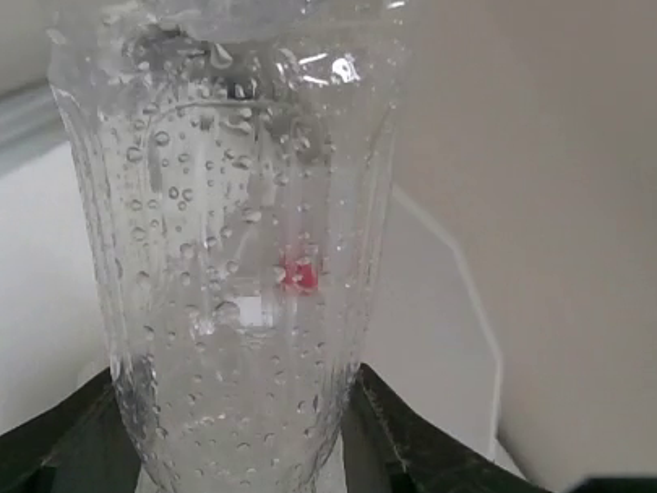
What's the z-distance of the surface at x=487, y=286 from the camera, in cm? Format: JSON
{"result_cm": 79.1}

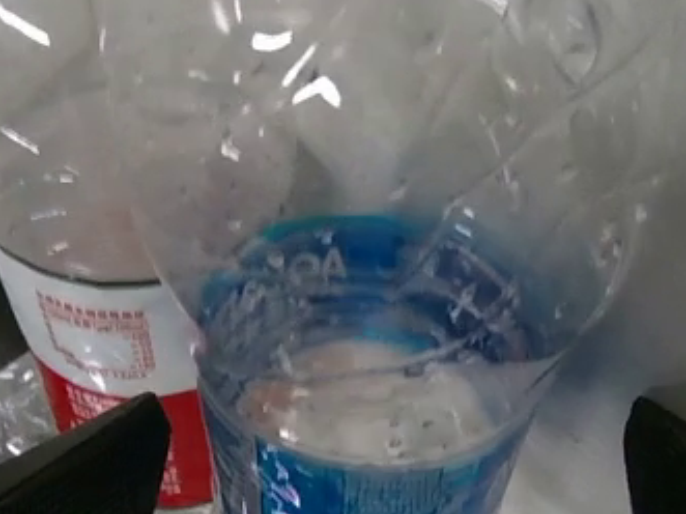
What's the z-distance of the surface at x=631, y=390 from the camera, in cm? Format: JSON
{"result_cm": 14.1}

